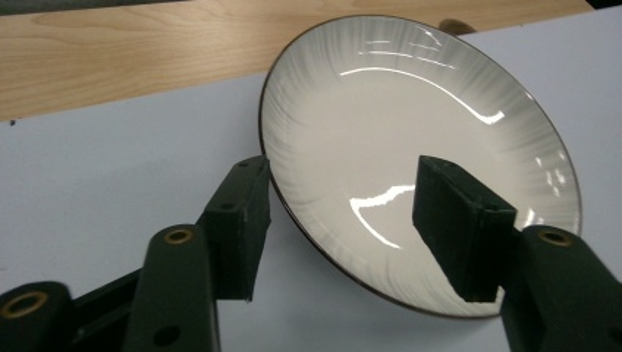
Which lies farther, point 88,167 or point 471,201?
point 88,167

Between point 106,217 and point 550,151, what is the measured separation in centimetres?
26.2

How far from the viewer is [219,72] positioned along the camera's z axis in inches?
8.43

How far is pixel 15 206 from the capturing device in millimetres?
141

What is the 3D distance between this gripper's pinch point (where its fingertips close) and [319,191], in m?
0.067

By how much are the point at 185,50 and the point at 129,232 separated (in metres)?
0.133

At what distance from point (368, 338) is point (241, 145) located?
12.0 cm

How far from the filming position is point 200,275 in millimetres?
60

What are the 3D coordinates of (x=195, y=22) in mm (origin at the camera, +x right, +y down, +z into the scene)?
(-85, -113, 233)

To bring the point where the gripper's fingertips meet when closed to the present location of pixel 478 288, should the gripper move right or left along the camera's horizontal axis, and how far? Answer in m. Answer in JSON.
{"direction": "right", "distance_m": 0.031}

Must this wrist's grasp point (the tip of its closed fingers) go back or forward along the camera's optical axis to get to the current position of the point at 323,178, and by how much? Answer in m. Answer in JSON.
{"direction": "forward", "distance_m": 0.070}

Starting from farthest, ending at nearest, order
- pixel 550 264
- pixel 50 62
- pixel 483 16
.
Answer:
pixel 483 16 → pixel 50 62 → pixel 550 264

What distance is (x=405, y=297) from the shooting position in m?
0.146

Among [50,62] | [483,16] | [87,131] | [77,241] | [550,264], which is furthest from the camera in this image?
[483,16]

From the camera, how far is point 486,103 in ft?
0.735

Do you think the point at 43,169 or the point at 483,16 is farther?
the point at 483,16

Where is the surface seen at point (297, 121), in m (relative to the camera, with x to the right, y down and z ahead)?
(-0.008, -0.033, 0.189)

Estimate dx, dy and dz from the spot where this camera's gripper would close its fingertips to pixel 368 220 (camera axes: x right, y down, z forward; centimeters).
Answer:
(2.2, 2.3, 6.5)

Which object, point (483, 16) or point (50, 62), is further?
point (483, 16)

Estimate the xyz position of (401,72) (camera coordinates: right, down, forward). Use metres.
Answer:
(0.064, -0.073, 0.225)

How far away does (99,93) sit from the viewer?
0.630ft

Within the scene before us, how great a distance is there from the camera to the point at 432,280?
16.3 cm

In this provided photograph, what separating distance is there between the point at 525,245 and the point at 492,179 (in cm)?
15.6

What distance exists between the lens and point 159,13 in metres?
0.229

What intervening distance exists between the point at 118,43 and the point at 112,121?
75 mm

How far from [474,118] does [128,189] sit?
220mm

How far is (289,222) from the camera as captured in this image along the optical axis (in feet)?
0.548
